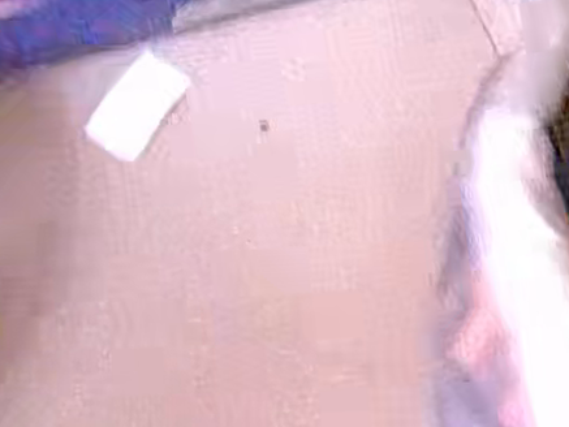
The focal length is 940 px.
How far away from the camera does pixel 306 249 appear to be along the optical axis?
1.05 metres

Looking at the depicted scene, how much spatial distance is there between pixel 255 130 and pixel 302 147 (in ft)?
0.18

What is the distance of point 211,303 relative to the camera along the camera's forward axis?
102.6 centimetres

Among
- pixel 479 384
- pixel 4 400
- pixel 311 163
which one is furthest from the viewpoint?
pixel 311 163

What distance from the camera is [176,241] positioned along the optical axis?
1029 mm

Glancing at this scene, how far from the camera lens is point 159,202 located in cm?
102.6

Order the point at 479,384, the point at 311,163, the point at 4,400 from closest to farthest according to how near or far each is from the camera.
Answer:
the point at 479,384, the point at 4,400, the point at 311,163

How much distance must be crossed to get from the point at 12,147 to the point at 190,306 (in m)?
0.25

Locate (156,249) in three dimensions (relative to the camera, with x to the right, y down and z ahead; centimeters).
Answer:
(-13.7, 3.9, 102.3)

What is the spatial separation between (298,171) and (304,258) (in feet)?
0.32

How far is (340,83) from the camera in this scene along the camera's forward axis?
1.04 meters

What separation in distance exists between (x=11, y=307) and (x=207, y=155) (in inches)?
10.18

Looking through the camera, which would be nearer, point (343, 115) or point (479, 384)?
point (479, 384)

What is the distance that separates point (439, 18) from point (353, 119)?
14.5 centimetres

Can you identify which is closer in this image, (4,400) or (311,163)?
(4,400)

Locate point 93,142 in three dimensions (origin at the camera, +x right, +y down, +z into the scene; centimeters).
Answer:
(-20.2, -7.5, 100.2)

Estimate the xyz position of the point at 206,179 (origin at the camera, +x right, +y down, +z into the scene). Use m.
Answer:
(-0.086, -0.038, 1.037)

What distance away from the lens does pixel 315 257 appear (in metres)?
1.05

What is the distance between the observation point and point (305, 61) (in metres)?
1.03

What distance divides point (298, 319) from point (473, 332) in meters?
0.56

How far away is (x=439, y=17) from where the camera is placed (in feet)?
3.37

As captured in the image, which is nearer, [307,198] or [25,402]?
[25,402]

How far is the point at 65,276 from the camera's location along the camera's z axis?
1.00m
